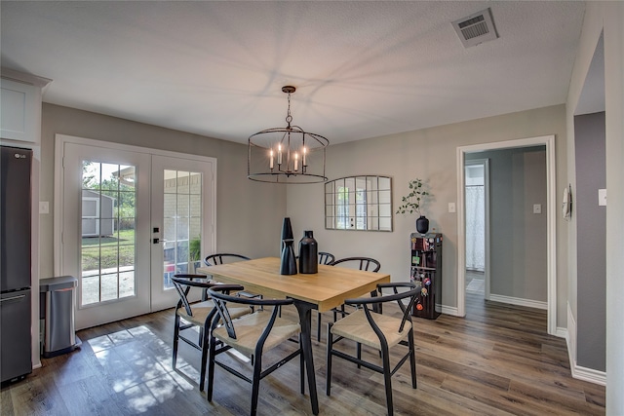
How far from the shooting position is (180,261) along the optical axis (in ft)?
13.3

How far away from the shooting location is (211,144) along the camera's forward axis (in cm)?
442

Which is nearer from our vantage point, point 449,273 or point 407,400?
point 407,400

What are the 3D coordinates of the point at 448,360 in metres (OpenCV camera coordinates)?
(1.16, 1.30, 2.60)

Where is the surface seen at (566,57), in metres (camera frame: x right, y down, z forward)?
(1.81, -1.07, 2.18)

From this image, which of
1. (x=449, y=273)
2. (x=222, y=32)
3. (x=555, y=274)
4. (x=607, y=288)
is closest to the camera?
(x=607, y=288)

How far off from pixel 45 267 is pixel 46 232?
35 centimetres

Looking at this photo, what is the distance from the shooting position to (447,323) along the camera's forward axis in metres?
3.44

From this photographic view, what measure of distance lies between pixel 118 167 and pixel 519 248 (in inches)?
203

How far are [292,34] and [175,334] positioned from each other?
7.83 ft

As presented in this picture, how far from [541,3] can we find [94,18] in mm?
2447

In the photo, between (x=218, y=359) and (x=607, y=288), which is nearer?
(x=607, y=288)

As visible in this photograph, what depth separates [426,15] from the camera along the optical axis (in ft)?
5.60

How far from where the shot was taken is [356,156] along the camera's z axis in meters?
4.63

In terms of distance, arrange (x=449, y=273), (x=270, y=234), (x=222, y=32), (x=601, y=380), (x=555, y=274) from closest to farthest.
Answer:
1. (x=222, y=32)
2. (x=601, y=380)
3. (x=555, y=274)
4. (x=449, y=273)
5. (x=270, y=234)

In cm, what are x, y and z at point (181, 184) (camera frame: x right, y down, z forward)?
(-173, -31, 407)

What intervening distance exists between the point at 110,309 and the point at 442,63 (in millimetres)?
4078

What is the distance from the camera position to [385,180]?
4.31 m

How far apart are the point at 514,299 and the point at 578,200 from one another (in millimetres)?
2428

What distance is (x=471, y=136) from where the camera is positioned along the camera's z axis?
3.62 meters

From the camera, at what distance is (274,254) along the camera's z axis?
5.34 m

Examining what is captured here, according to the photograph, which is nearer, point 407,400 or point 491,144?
point 407,400

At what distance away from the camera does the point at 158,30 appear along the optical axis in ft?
6.06
